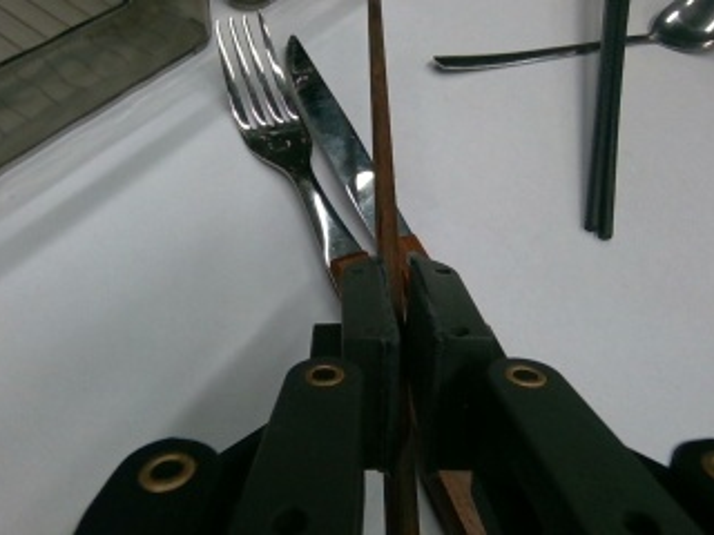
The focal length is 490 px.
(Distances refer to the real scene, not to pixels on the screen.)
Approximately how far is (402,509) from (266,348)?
6.8 centimetres

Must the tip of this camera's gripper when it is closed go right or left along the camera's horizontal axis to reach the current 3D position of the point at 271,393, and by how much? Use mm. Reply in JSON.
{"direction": "left", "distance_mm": 32}

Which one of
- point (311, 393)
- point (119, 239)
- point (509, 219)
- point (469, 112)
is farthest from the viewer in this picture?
point (469, 112)

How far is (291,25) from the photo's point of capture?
0.707 ft

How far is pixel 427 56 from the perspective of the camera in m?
0.22

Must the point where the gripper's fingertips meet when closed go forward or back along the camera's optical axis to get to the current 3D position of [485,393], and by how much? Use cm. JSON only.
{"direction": "back", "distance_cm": 4.2}

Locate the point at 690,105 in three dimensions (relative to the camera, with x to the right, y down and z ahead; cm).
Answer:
(15.9, -7.7, 23.1)

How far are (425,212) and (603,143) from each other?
8.7cm

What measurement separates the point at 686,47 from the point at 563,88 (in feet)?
0.29

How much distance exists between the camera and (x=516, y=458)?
6.2cm

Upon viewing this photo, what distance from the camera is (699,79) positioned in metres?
0.24

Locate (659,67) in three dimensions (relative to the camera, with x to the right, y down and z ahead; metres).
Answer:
(0.152, -0.100, 0.243)

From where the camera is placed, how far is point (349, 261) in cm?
15.0

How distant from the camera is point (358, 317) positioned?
83mm

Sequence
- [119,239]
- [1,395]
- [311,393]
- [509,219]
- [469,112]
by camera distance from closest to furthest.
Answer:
[311,393]
[1,395]
[119,239]
[509,219]
[469,112]

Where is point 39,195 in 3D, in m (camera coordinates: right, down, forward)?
(-0.102, -0.023, 0.153)

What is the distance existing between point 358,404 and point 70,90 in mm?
154

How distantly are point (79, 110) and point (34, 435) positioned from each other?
0.11 m

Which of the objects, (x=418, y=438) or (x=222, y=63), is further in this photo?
(x=222, y=63)

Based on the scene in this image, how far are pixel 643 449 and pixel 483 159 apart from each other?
11.3 centimetres

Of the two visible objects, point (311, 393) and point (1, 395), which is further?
point (1, 395)

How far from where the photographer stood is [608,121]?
20.5cm

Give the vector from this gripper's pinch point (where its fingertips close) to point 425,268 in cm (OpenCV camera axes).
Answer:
(0.5, -0.7, -1.6)

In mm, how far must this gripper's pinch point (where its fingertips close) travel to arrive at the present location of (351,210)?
62

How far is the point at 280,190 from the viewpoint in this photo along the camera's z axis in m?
0.17

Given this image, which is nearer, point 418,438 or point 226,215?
point 418,438

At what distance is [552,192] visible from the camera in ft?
0.62
